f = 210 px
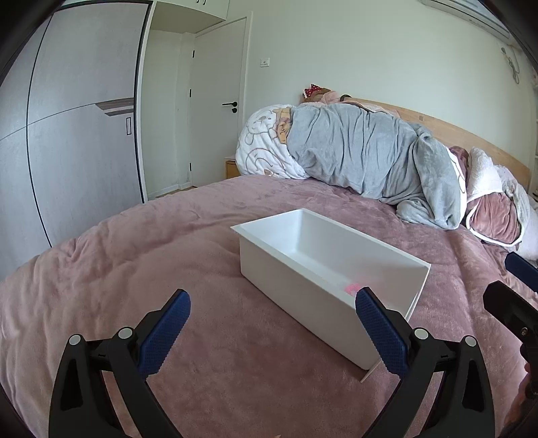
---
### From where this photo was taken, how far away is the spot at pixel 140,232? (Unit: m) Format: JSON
{"answer_m": 0.400}

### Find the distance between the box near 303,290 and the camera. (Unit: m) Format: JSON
{"answer_m": 0.250}

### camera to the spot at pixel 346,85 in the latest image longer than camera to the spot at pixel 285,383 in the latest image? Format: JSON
{"answer": true}

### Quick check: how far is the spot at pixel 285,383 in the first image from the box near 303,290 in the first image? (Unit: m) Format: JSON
{"answer_m": 0.120}

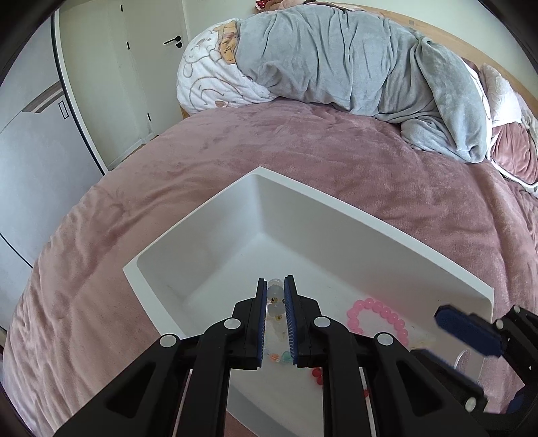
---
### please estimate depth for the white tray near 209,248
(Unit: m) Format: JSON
{"answer_m": 0.225}

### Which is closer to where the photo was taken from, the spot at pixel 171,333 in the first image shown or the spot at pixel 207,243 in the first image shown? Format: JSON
{"answer": "spot at pixel 171,333 in the first image shown"}

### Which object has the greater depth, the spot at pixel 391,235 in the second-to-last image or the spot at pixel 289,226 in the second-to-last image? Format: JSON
{"answer": "spot at pixel 391,235 in the second-to-last image"}

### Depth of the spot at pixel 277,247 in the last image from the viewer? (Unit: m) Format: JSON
{"answer_m": 0.275}

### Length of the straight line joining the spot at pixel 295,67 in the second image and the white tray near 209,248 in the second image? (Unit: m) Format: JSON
{"answer_m": 0.581}

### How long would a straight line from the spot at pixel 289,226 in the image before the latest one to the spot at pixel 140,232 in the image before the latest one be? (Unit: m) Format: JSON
{"answer_m": 0.330}

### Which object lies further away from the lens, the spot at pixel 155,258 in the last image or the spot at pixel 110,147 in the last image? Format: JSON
{"answer": "spot at pixel 110,147 in the last image"}

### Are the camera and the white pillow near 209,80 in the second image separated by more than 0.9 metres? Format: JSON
{"answer": false}

